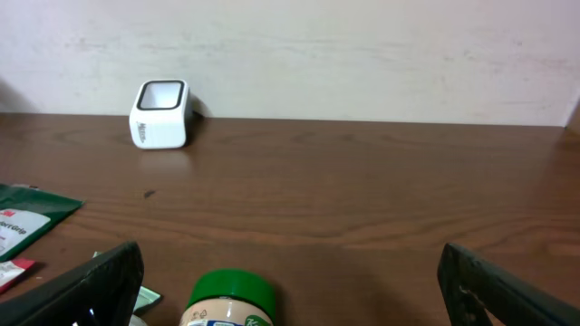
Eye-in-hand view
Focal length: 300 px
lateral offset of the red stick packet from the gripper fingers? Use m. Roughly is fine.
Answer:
Left 0.26 metres.
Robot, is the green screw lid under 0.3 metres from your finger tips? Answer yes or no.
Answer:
Yes.
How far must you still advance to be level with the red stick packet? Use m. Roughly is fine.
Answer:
0.13 metres.
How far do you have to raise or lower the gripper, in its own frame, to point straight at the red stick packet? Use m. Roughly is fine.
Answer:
Down 0.14 metres.
